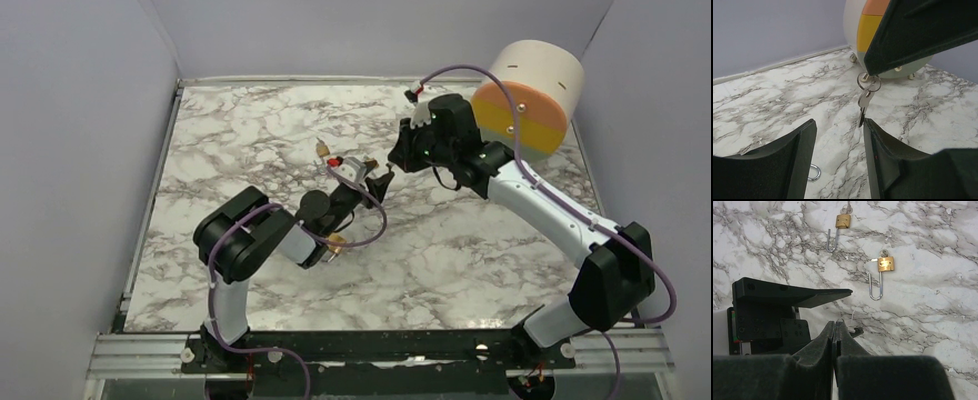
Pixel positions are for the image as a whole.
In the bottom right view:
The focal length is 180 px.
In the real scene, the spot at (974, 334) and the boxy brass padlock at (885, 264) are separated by 190mm, point to point.
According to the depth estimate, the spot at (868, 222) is 362mm from the camera.
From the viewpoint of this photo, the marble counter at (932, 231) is 324mm away.
